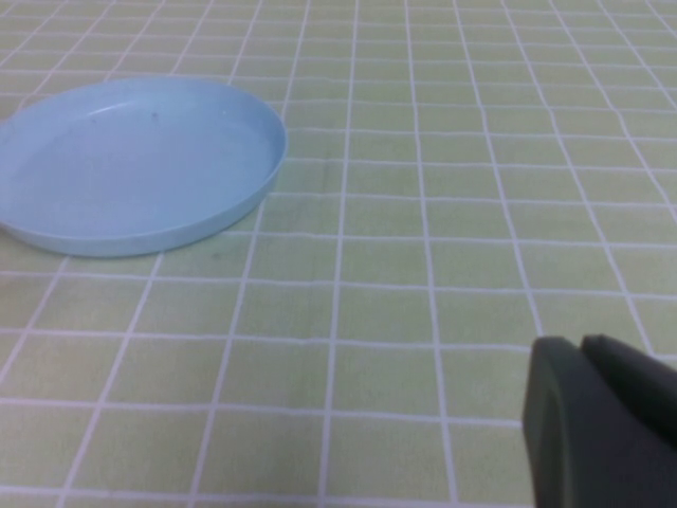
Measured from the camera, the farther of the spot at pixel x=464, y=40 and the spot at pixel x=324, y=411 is the spot at pixel x=464, y=40.
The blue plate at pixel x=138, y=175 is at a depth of 0.390m.
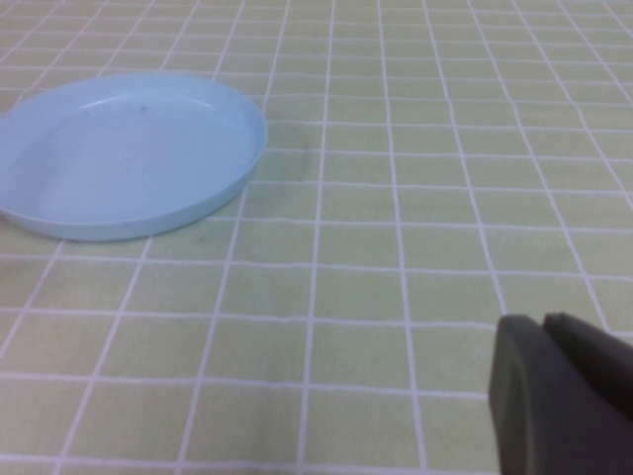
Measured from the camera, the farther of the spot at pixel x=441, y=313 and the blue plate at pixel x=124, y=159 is the blue plate at pixel x=124, y=159.
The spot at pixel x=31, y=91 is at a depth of 0.456m.
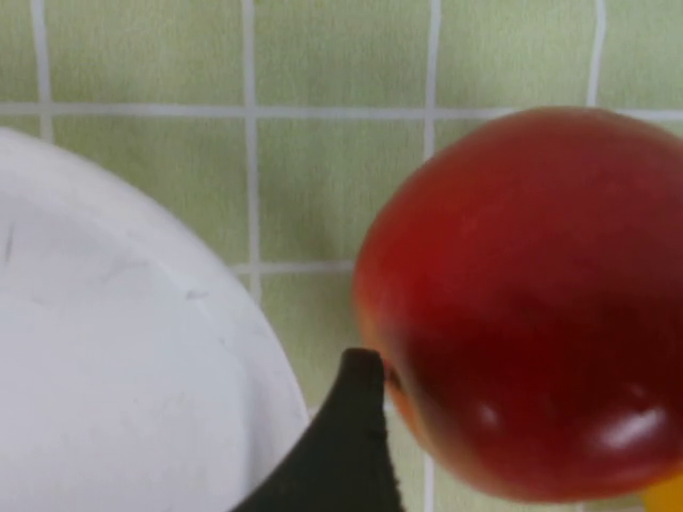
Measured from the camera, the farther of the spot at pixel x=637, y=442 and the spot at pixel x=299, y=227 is the spot at pixel x=299, y=227.
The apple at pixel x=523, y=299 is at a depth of 0.105m.
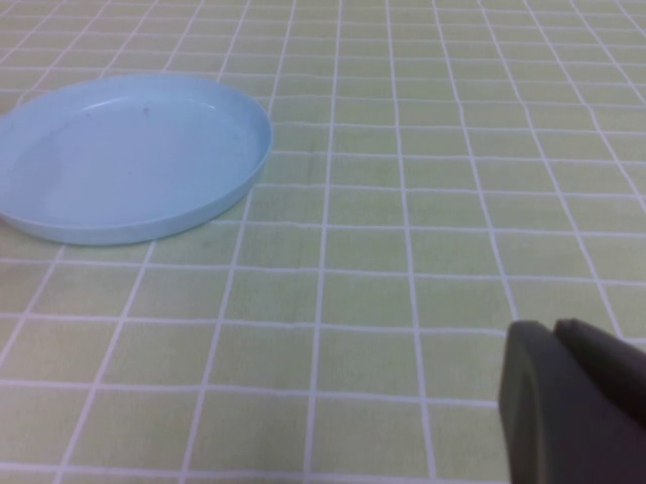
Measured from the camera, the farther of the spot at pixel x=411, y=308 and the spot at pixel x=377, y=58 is the spot at pixel x=377, y=58.
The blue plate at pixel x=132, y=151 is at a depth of 0.403m.
